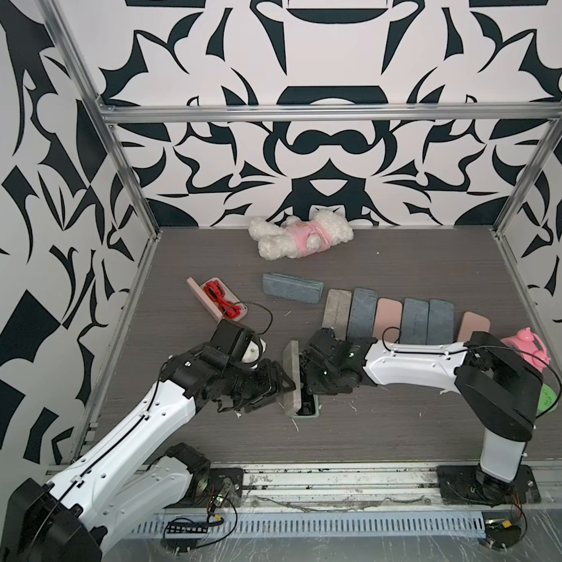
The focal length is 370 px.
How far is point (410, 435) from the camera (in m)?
0.824
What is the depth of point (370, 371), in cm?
62.0
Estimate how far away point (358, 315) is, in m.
0.981
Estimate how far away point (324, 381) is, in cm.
77.1
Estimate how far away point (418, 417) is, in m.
0.845
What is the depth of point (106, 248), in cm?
101.1
